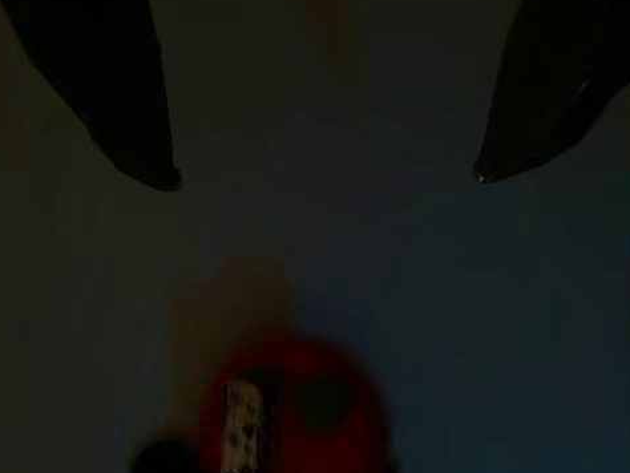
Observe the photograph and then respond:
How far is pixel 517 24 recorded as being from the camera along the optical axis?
0.083 m

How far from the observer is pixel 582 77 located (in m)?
0.077

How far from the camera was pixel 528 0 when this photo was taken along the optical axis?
8.0cm

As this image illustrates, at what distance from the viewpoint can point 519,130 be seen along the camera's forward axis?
9.1cm

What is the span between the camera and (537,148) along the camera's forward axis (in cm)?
9.0

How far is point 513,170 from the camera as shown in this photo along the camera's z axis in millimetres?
97

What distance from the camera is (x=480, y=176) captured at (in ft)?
0.342

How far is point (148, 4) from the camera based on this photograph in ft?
0.235

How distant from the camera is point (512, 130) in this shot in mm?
93
